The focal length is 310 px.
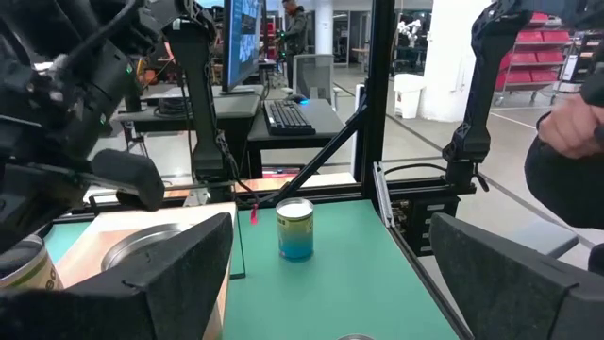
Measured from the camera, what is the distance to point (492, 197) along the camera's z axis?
2.687 meters

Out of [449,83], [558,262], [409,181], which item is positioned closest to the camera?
[558,262]

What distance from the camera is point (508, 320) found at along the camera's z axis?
0.236ft

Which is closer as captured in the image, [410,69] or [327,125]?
[327,125]

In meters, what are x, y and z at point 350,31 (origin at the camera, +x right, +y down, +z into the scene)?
(0.766, -2.360, 5.095)

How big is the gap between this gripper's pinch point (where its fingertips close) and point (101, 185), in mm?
210

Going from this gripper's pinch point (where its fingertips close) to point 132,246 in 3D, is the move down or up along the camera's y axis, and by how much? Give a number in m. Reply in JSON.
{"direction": "down", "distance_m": 0.070}

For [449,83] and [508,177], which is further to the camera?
[449,83]

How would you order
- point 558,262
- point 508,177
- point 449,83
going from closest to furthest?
point 558,262 < point 508,177 < point 449,83

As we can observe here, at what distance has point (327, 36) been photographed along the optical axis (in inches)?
178.63

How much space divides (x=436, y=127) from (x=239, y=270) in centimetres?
431.1

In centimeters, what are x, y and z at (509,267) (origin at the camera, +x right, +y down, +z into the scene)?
(4.8, 2.2, 7.1)

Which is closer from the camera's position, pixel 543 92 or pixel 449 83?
pixel 449 83

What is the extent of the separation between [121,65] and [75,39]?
0.047 m

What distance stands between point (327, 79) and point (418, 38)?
2326 millimetres

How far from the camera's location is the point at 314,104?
58.83 inches

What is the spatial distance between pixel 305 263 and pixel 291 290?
0.223 ft

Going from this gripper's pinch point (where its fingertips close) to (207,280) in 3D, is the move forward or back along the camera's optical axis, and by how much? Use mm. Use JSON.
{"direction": "back", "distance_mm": 24}

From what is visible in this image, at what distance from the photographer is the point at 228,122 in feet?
3.437

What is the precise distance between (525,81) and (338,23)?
10.516ft

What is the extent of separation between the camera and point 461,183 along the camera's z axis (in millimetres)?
794

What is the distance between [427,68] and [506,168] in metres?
1.878

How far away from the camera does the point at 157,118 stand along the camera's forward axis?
102.3cm

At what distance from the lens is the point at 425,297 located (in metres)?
0.480

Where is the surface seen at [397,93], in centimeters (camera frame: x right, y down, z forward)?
(138.6, -119.0, 455.0)

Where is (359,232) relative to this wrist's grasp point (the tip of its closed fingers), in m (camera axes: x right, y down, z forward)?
(0.103, 0.106, 0.528)

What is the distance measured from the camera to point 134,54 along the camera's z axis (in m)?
0.305
